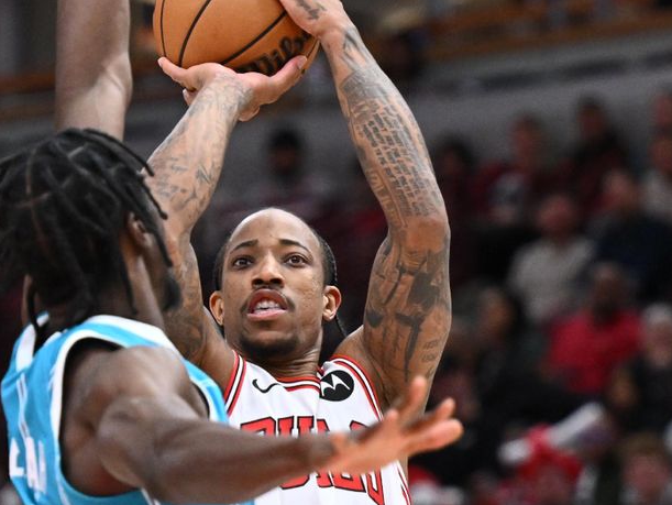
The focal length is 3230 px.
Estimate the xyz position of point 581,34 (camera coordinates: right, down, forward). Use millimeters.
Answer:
(1873, -1663, 24695)

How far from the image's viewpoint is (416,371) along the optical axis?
8572 mm

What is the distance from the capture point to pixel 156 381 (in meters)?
5.60

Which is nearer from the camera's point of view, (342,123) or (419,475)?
(419,475)

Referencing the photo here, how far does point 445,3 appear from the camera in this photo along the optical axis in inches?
1169

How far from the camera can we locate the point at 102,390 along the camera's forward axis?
219 inches

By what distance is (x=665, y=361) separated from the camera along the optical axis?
17.3 m

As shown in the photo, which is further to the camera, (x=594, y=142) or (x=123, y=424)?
(x=594, y=142)

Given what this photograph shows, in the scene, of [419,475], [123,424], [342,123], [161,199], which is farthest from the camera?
[342,123]

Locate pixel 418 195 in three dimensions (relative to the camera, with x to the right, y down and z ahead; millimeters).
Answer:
(213, -148, 8348)

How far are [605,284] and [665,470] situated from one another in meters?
3.37

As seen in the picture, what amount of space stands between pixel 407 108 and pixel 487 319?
1069cm

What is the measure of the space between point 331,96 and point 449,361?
25.8 feet

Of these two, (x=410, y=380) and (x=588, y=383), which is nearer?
(x=410, y=380)

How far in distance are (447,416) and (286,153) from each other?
1858 cm

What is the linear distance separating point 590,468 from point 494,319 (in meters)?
2.95

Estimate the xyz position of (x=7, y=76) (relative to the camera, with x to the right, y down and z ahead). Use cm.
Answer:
(-337, -180, 3307)

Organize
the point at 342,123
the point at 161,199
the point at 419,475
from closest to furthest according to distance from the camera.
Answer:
1. the point at 161,199
2. the point at 419,475
3. the point at 342,123

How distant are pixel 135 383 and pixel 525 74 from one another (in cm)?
1966

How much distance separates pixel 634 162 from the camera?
22.3 meters

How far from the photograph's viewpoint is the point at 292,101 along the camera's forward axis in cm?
2709

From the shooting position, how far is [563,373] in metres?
18.7

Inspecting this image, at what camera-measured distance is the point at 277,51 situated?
8.54 metres
